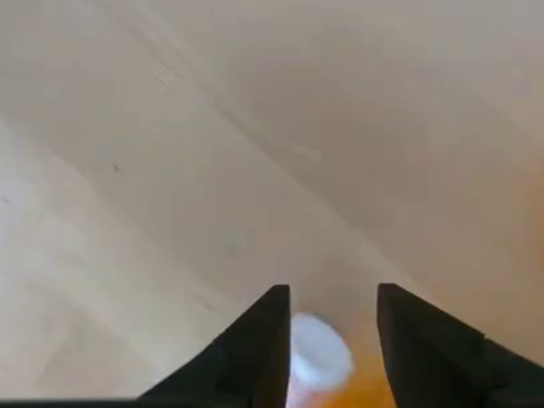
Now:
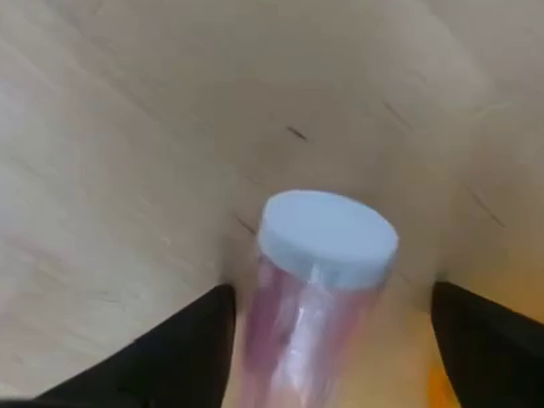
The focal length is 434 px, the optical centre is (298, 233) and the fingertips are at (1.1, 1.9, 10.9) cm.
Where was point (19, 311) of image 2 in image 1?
[70, 353]
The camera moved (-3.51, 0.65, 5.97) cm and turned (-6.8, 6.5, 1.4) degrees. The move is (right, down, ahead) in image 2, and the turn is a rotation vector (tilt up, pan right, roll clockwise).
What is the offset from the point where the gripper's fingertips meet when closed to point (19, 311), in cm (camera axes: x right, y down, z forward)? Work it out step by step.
Same point in image 1: (70, 353)
Lens distortion: small
With the camera's turn undone = (70, 353) rotated by (6.8, -6.5, -1.4) degrees = (13, 312)
Parallax in x = 13 - 19 = -6 px, too small to triangulate
Depth ≈ 10.1 cm
Right of the camera = (x - centre x) * depth / focal length = (19 - 298) * 10.1 / 434 = -6.5 cm
Down from the camera = (y - centre y) * depth / focal length = (311 - 233) * 10.1 / 434 = 1.8 cm
Offset = (right, down, depth) - fingertips = (-6.5, 1.8, 10.1) - (1.1, 1.9, 10.9) = (-7.6, -0.1, -0.8) cm
Between the fingers? no
